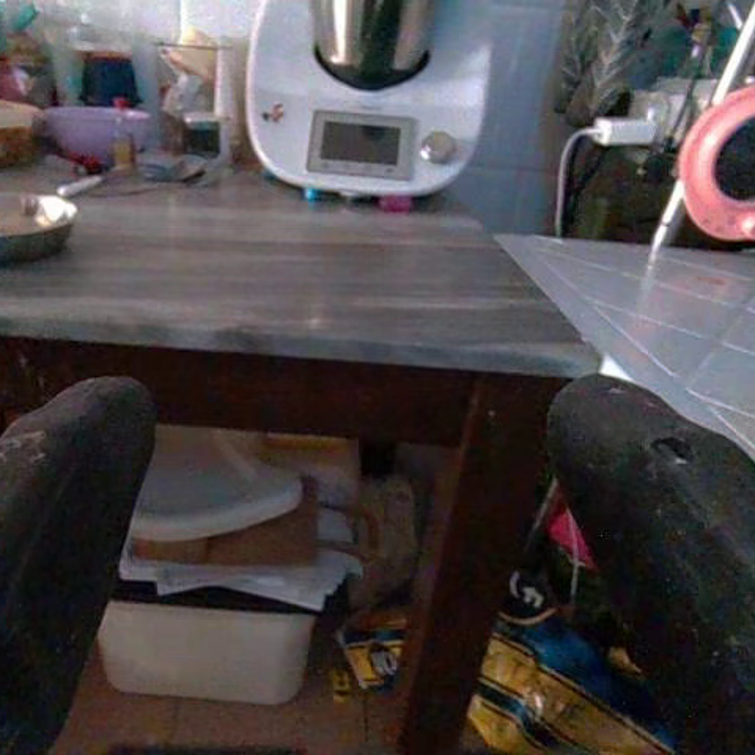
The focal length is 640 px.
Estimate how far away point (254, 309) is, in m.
0.418
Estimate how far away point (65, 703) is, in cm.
7.1
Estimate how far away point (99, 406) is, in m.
0.084
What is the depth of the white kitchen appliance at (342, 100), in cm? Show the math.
Physical size ~ 27.2 cm
Edge pixels: (246, 100), (486, 100)
Size in pixels = 486 - 246 = 240 px
Depth = focal length * physical size / size in pixels = 640 * 27.2 / 240 = 72.5 cm
